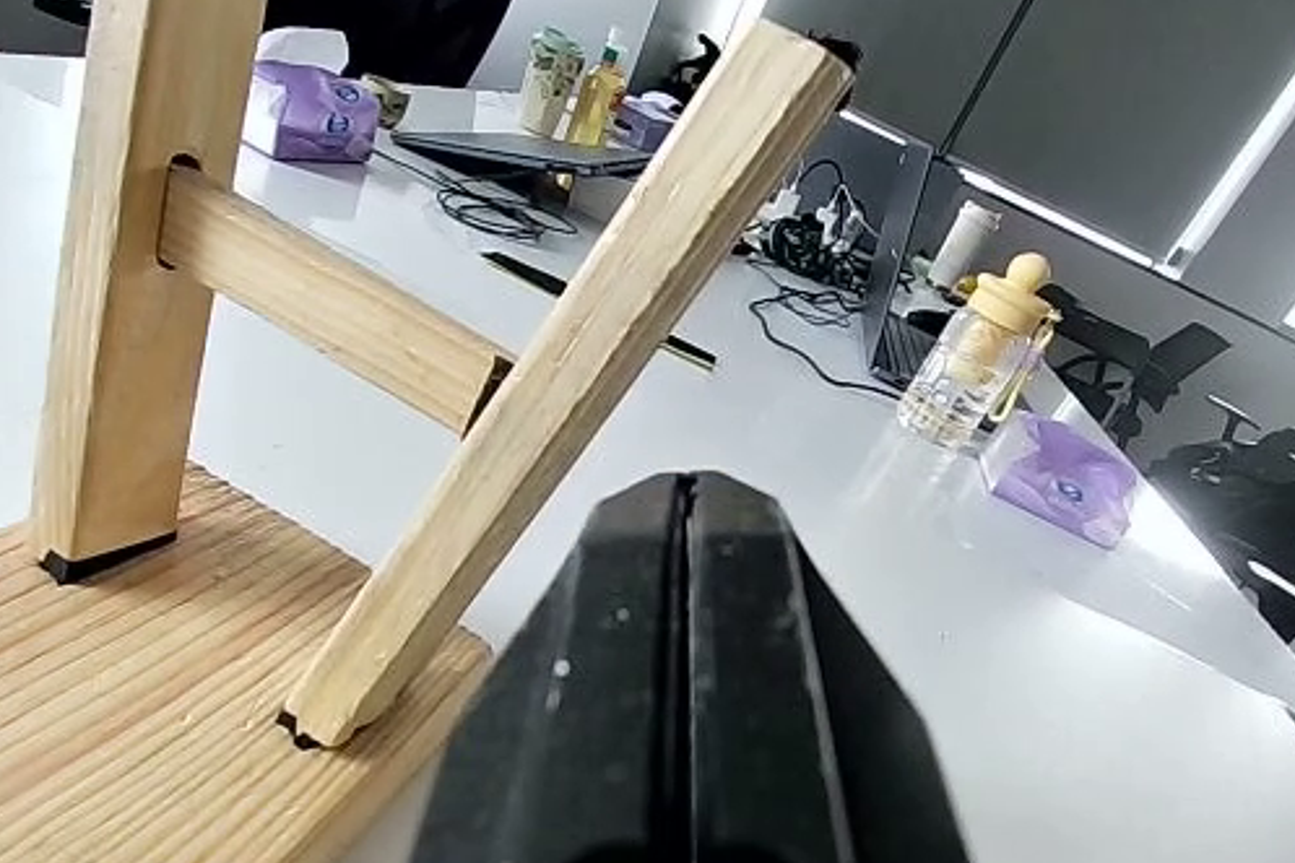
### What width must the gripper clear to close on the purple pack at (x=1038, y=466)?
0.080 m

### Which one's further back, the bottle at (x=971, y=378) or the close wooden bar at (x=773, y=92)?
the bottle

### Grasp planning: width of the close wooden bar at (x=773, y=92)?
0.024 m

